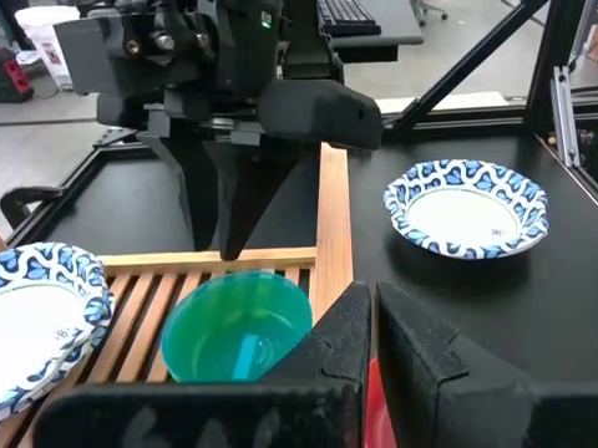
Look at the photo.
measured depth of the spot at <175, 49>	18 centimetres.
the spot at <50, 204> z-depth	59 centimetres.
the spot at <105, 258> depth	48 centimetres.
